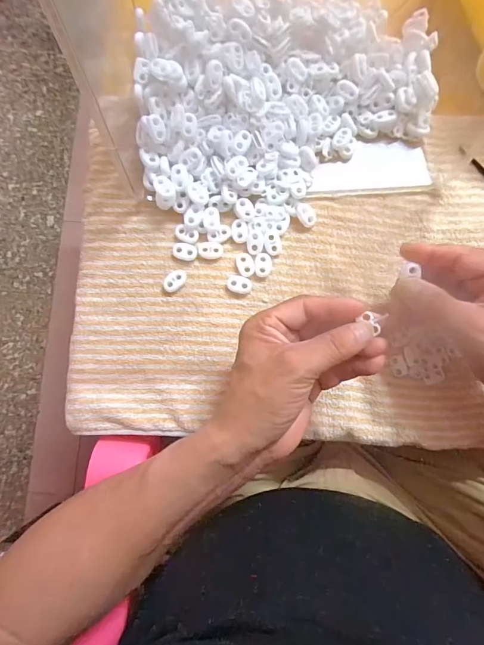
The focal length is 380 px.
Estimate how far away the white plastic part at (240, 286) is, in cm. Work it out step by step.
Edge pixels: (226, 285), (252, 285)
Actual size ≈ 2.4 cm
Size in pixels = 252 − 226 = 26 px
Depth = focal length × actual size / size in pixels = 380 × 2.4 / 26 = 35.1 cm
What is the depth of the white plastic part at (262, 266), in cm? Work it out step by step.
Edge pixels: (263, 252), (263, 278)
Actual size ≈ 2.4 cm
Size in pixels = 278 − 252 = 26 px
Depth = focal length × actual size / size in pixels = 380 × 2.4 / 26 = 35.1 cm
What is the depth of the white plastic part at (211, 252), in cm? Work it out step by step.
Edge pixels: (197, 250), (223, 250)
Actual size ≈ 2.4 cm
Size in pixels = 223 − 197 = 26 px
Depth = focal length × actual size / size in pixels = 380 × 2.4 / 26 = 35.1 cm
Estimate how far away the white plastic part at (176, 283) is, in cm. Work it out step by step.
Edge pixels: (163, 281), (186, 281)
Actual size ≈ 2.1 cm
Size in pixels = 186 − 163 = 23 px
Depth = focal length × actual size / size in pixels = 380 × 2.1 / 23 = 34.7 cm
